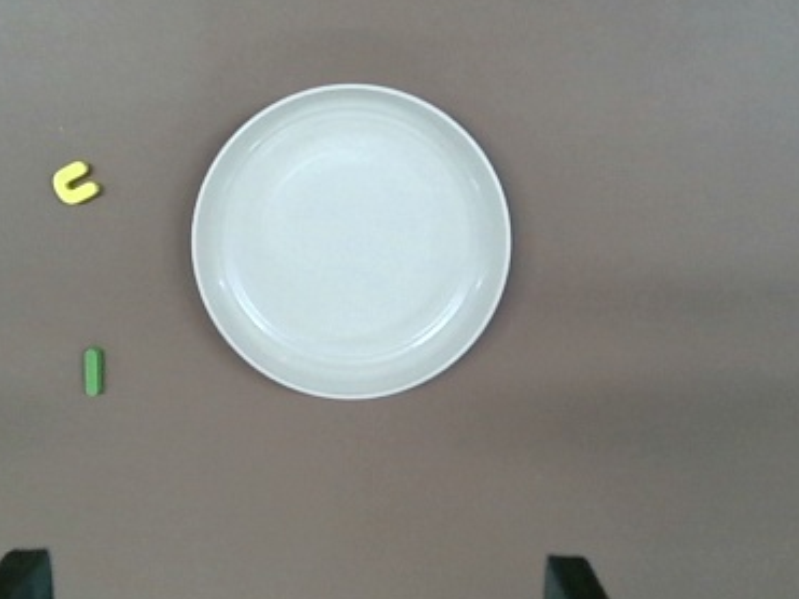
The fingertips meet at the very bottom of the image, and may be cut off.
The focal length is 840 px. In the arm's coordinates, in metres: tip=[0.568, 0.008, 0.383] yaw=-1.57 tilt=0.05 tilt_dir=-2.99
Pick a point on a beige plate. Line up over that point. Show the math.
Beige plate: pixel (354, 244)
Spot straight below the gripper: (333, 266)
Offset right in the image ≈ 0.013 m
Offset up in the image ≈ 0.014 m
Image right, in the arm's axes = (cos(yaw), sin(yaw)) = (cos(-1.57), sin(-1.57)) = (0.001, -1.000)
Image up, in the arm's axes = (-sin(yaw), cos(yaw)) = (1.000, 0.001)
Move = offset right * image right + offset up * image up = 0.013 * (0.001, -1.000) + 0.014 * (1.000, 0.001) = (0.014, -0.013) m
Target = tip + move = (0.568, 0.008) + (0.014, -0.013) = (0.582, -0.005) m
Distance to move = sqrt(0.014^2 + (-0.013)^2) = 0.019 m
Lined up before the move (within 0.02 m)? 0.019 < 0.02, so yes
